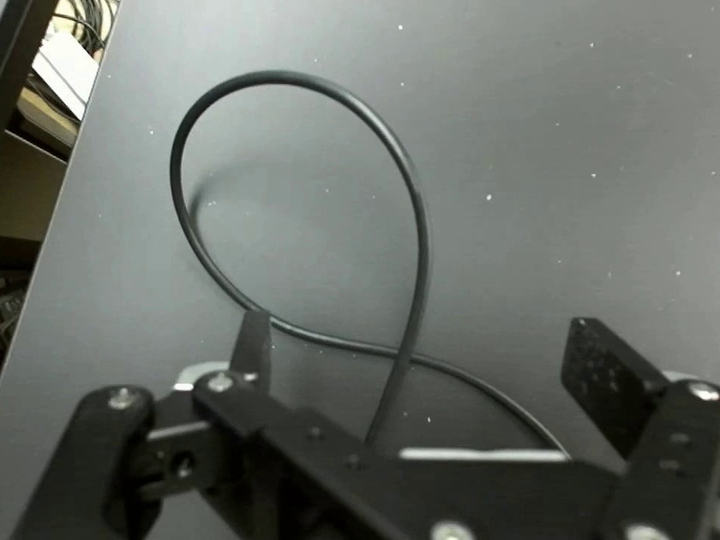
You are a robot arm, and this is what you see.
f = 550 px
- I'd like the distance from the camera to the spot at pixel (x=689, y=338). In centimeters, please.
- 31.7 cm
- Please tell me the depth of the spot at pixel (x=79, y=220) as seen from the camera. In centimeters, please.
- 26.3 cm
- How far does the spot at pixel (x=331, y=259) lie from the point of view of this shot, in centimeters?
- 28.5 cm
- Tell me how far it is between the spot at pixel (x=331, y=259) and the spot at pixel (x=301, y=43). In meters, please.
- 0.112 m
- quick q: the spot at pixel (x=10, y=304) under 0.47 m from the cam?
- no
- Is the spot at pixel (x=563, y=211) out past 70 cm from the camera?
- no
